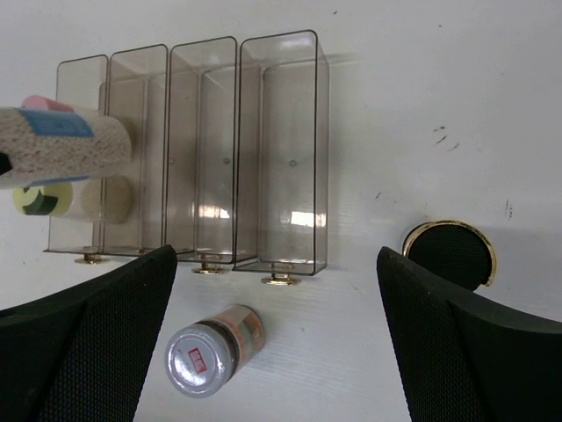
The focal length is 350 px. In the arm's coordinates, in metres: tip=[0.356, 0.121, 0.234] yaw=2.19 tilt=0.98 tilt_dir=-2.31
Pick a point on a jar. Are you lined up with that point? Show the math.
Jar: pixel (209, 351)
Spot straight below the gripper: (350, 243)
Offset right in the image ~ -0.106 m
Offset up in the image ~ -0.090 m
Image right, in the arm's axes = (cos(yaw), sin(yaw)) = (cos(2.19), sin(2.19)) = (-0.580, 0.814)
Image up, in the arm's axes = (-sin(yaw), cos(yaw)) = (-0.814, -0.580)
Move = offset right * image right + offset up * image up = -0.106 * (-0.580, 0.814) + (-0.090) * (-0.814, -0.580) = (0.135, -0.034) m
Target = tip + move = (0.356, 0.121) + (0.135, -0.034) = (0.491, 0.087) m
Length of the move = sqrt(0.135**2 + (-0.034)**2) = 0.139 m
Lined up (within 0.02 m)? 0.139 >= 0.02, so no
